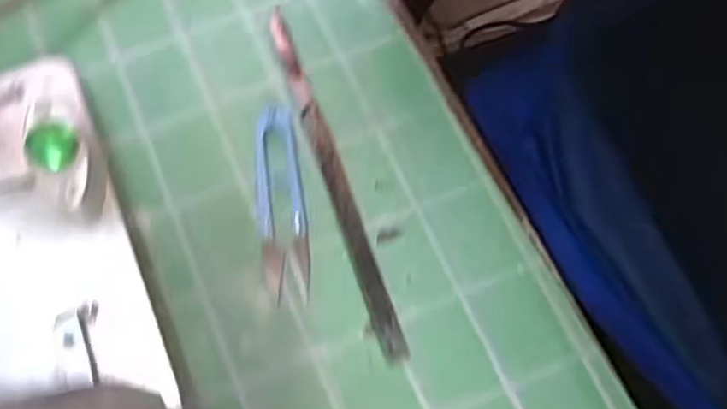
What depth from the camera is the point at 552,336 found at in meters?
0.332

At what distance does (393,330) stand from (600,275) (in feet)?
0.509

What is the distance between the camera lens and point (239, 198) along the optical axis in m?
0.340

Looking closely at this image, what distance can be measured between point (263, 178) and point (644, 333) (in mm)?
233

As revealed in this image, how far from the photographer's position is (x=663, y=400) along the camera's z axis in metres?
0.411

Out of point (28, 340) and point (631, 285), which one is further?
point (631, 285)

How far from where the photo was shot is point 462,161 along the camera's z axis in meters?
0.361

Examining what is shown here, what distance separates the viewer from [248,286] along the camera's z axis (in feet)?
1.076

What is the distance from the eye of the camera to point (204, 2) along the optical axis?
0.382 metres

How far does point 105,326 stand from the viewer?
296 millimetres

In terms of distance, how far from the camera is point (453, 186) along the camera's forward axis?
13.98 inches

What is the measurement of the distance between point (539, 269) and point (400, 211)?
7.3cm

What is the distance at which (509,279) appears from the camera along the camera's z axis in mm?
339

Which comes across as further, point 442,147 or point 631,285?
point 631,285

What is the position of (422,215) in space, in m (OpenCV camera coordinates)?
(0.029, 0.005, 0.347)

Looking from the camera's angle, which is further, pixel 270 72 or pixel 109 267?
pixel 270 72

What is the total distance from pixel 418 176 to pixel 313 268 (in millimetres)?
74

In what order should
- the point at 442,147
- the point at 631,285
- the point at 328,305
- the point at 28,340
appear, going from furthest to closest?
the point at 631,285 > the point at 442,147 > the point at 328,305 > the point at 28,340

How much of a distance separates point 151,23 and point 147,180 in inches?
3.86

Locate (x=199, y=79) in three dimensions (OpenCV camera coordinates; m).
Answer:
(-0.091, -0.070, 0.365)

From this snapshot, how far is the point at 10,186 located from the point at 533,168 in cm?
31.3

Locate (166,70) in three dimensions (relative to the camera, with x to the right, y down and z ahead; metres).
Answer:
(-0.111, -0.075, 0.366)

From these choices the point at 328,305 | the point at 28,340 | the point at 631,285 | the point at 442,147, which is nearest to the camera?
the point at 28,340
